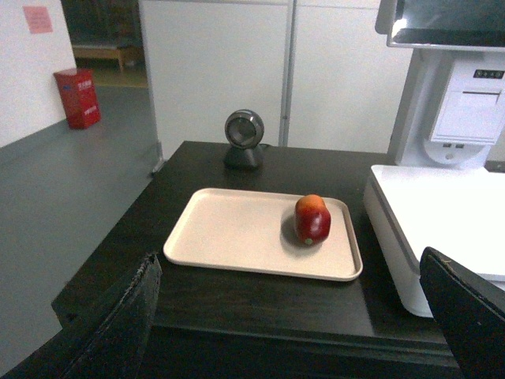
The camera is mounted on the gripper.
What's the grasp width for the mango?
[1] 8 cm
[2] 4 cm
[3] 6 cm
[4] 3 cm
3
